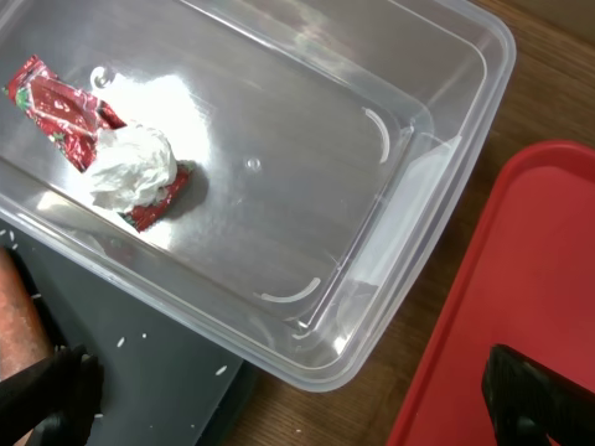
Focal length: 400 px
**Check whether the red serving tray located at 570,289 lies right of the TCP. Return JSON.**
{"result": true}

**Report the distance the red serving tray located at 570,289 lies ahead of the fingertips along the gripper's heading. (in cm) Return JSON.**
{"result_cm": 15.2}

